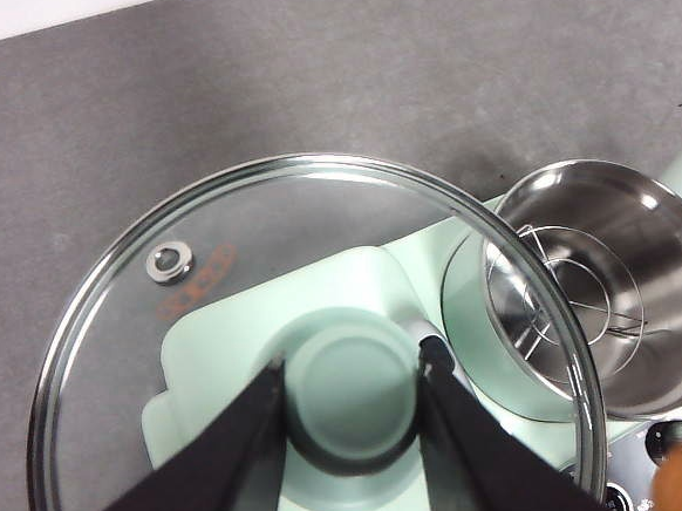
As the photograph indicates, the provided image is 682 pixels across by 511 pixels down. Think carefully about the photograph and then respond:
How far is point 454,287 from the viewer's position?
0.364 m

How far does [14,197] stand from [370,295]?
30.0cm

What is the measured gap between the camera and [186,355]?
12.64 inches

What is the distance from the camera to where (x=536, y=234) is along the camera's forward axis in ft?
1.207

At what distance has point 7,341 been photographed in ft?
1.295

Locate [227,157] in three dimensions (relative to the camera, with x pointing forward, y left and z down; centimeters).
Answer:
(46.1, 9.8, -8.5)

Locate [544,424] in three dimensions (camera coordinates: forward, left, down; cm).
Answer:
(36.2, -13.8, 11.5)

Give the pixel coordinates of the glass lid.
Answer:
(307, 351)

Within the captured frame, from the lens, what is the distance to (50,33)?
1.578 ft

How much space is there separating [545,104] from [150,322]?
411 mm

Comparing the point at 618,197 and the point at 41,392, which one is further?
the point at 618,197

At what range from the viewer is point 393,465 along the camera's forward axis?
11.4 cm

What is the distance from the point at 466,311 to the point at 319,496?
22.6cm

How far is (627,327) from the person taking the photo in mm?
365

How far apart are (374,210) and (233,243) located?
122 mm

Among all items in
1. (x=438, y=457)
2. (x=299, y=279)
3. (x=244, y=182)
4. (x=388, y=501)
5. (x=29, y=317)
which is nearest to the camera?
(x=438, y=457)

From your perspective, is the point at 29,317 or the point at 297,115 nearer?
the point at 29,317

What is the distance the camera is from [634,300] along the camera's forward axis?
0.365m
